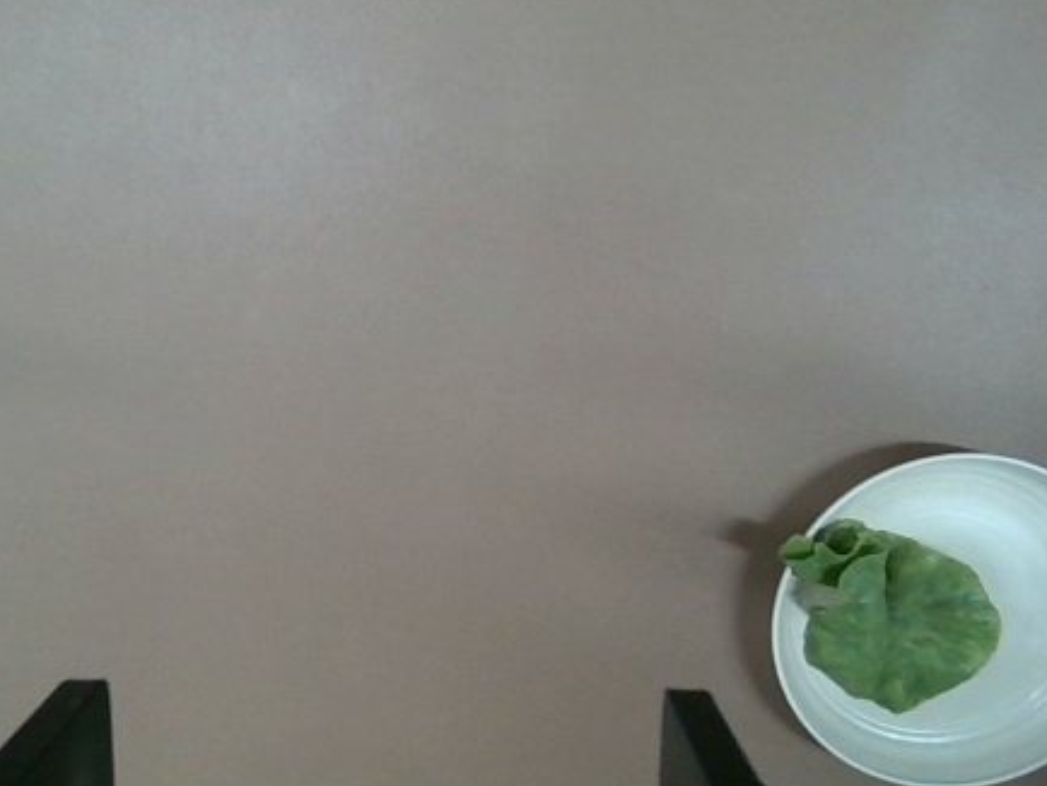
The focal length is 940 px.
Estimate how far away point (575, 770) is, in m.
0.57
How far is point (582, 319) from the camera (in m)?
0.53
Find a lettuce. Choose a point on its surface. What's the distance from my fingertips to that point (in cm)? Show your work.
Where the fingertips would meet: at (387, 735), depth ≈ 16.4 cm
Lettuce: at (903, 630), depth ≈ 52.3 cm
Ahead = object depth − fingertip depth = 52.3 − 16.4 = 35.9 cm
Right of the fingertips ≈ 26.7 cm
Down from the fingertips ≈ 7.8 cm
Straight-line distance = √(ahead² + right² + down²) = √(35.9² + 26.7² + 7.8²) = 45.4 cm
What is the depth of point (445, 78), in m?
0.51
